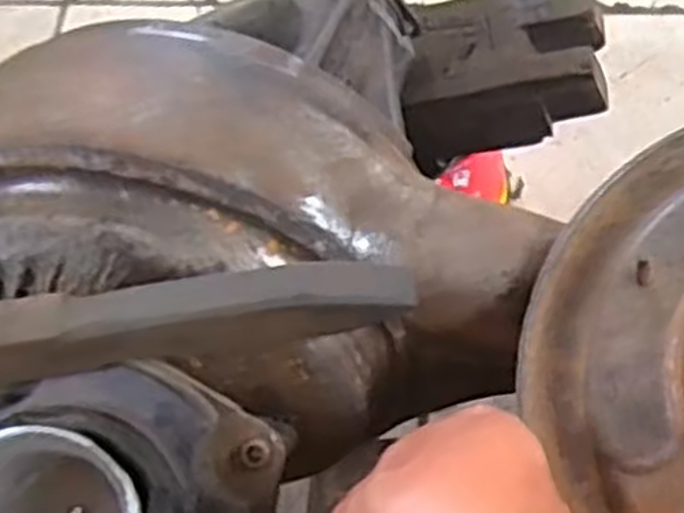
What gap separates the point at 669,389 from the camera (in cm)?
37.3

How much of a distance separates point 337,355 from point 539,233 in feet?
0.366

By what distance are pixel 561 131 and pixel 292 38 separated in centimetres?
34.4

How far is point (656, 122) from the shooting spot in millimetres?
827

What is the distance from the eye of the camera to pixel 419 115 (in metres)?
0.663

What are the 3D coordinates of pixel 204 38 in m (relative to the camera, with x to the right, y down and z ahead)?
(-0.055, -0.099, 0.456)

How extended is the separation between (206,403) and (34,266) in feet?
0.266

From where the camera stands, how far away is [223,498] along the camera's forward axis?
0.379 m

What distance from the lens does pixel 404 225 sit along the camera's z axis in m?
0.439

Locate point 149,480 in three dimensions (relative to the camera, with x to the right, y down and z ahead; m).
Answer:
(-0.066, 0.085, 0.376)

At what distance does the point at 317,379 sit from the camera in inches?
17.27

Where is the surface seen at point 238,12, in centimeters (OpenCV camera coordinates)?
(-4.9, -13.4, 54.9)

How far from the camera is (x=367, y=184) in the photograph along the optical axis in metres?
0.441

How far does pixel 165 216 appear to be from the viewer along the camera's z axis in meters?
0.414

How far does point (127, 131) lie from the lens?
0.407 m
